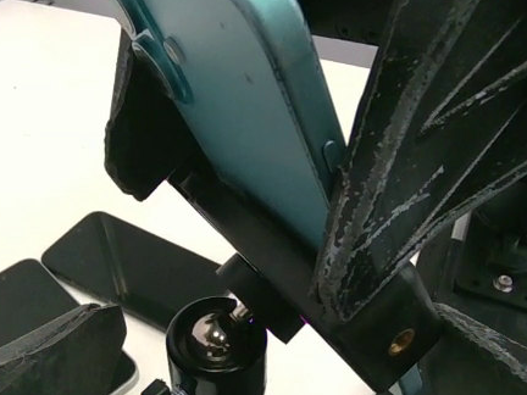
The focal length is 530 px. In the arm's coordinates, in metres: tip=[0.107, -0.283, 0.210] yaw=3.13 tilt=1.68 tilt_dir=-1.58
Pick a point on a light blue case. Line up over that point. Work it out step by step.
Light blue case: pixel (212, 20)
Where the gripper would land: (266, 317)
Gap right in the image ~ -0.011 m
Gap up in the image ~ 0.004 m
Image right, in the arm's axes = (cos(yaw), sin(yaw)) = (cos(3.13), sin(3.13)) = (-1.000, 0.012)
Image up, in the arm's axes = (-sin(yaw), cos(yaw)) = (-0.012, -1.000)
Move = gap right * image right + gap up * image up = -0.011 * (-1.000, 0.012) + 0.004 * (-0.012, -1.000) = (0.011, -0.004) m
New position = tip + move = (0.107, -0.283) + (0.011, -0.004) = (0.118, -0.287) m
Distance to move = sqrt(0.011**2 + (-0.004)**2) = 0.012 m
Lined up already (within 0.02 m)? 0.012 < 0.02, so yes
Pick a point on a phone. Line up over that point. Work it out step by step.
Phone: pixel (18, 300)
Where the gripper would land: (266, 317)
Gap right in the image ~ -0.184 m
Gap up in the image ~ 0.161 m
Image right, in the arm's axes = (cos(yaw), sin(yaw)) = (cos(3.13), sin(3.13)) = (-1.000, 0.012)
Image up, in the arm's axes = (-sin(yaw), cos(yaw)) = (-0.012, -1.000)
Move = gap right * image right + gap up * image up = -0.184 * (-1.000, 0.012) + 0.161 * (-0.012, -1.000) = (0.182, -0.163) m
New position = tip + move = (0.107, -0.283) + (0.182, -0.163) = (0.289, -0.446) m
Distance to move = sqrt(0.182**2 + (-0.163)**2) = 0.244 m
Lined up already (within 0.02 m)? 0.244 >= 0.02, so no
